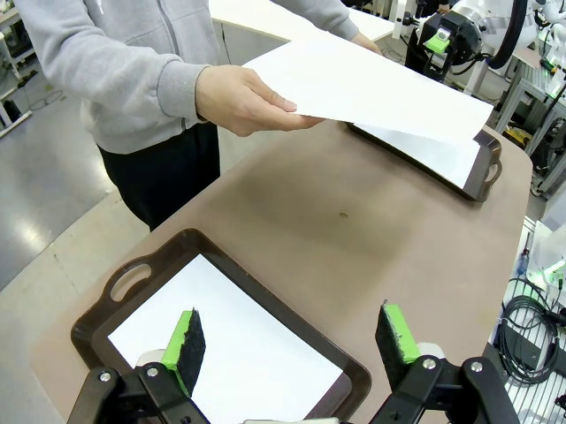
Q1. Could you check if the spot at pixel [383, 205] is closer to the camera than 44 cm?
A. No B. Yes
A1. A

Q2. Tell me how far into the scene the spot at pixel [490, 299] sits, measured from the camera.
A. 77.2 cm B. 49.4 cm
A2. B

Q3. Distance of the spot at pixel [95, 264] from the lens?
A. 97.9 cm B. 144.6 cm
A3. B

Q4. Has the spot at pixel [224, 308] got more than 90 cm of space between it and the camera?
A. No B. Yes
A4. A

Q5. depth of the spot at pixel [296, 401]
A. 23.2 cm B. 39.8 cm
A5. B

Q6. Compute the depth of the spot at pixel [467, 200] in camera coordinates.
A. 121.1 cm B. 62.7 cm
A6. B

